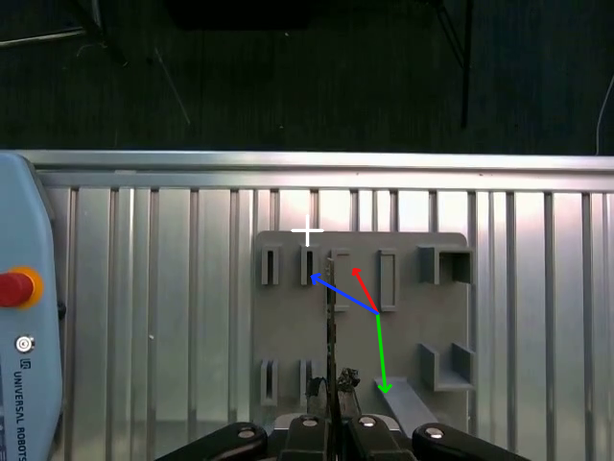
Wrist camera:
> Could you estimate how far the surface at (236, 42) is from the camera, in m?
1.217
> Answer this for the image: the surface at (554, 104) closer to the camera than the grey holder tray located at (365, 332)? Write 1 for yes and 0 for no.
0
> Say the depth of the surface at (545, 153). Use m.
1.227
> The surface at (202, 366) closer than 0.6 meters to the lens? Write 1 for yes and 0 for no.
1
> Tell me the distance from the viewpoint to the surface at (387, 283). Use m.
0.361
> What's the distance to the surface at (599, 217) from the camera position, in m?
0.385
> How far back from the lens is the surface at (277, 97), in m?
1.211
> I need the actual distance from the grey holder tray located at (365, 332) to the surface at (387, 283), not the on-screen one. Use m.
0.053
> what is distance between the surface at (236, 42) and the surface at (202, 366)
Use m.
1.138
